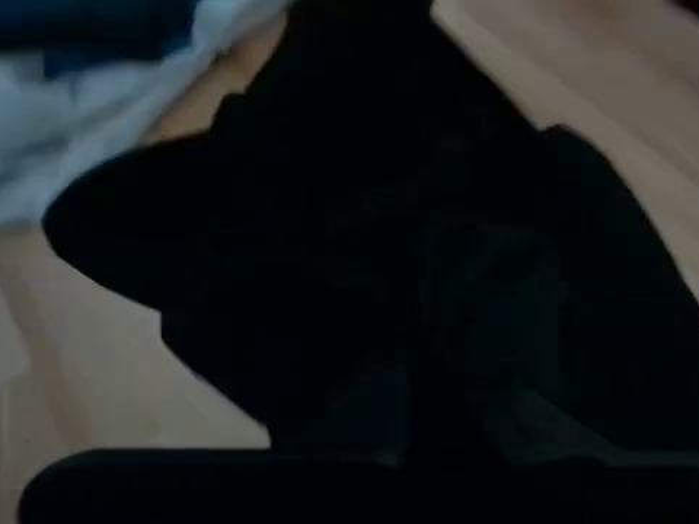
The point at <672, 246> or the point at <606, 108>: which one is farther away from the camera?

The point at <606, 108>.

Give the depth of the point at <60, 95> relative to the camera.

About 0.305 metres.

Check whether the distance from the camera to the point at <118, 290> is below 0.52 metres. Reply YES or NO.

YES.

